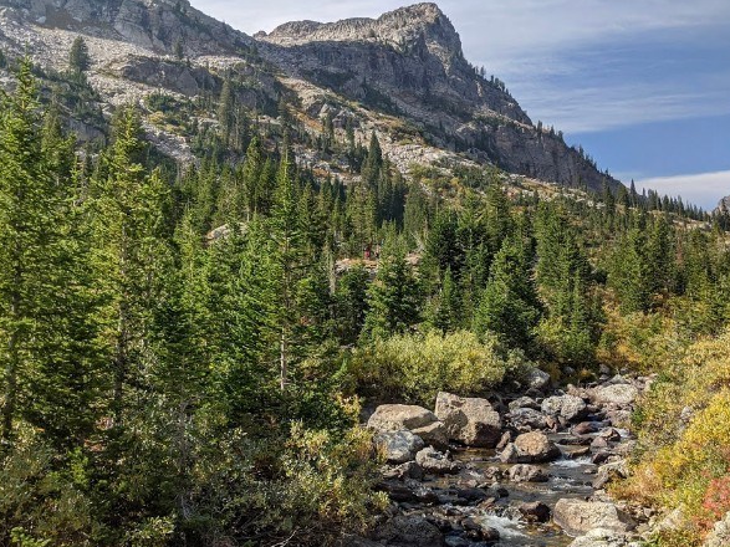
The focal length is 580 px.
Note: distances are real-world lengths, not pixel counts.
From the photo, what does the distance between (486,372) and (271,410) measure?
1203 inches

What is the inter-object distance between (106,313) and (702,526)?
26.3 meters

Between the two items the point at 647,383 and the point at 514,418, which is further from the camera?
the point at 647,383

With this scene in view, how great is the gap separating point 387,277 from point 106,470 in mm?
55863

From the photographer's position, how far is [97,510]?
1731 cm

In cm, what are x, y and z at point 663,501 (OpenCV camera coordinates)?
(1424, 1092, 2753)

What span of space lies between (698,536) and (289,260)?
90.4 ft

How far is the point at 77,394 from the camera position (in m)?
21.7

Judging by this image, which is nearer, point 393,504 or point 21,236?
point 21,236

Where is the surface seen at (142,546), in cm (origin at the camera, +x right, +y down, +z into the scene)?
(-673, 826, 1703)

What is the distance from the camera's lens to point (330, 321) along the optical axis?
64745 millimetres

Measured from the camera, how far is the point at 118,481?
61.5ft

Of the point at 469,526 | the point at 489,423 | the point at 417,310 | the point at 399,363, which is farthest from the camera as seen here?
the point at 417,310

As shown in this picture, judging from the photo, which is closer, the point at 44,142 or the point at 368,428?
the point at 44,142

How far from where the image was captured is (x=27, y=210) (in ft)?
70.7

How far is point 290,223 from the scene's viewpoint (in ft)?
132

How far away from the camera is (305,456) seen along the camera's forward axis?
25.5m

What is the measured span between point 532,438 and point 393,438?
10.2 metres

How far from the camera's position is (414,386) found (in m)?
53.8

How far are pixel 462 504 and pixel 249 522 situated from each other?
15798mm

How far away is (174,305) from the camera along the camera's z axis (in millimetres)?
31822

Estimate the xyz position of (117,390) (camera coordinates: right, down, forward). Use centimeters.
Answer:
(-1065, 507, 2439)

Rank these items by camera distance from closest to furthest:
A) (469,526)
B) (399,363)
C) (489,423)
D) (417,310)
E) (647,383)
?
1. (469,526)
2. (489,423)
3. (399,363)
4. (647,383)
5. (417,310)
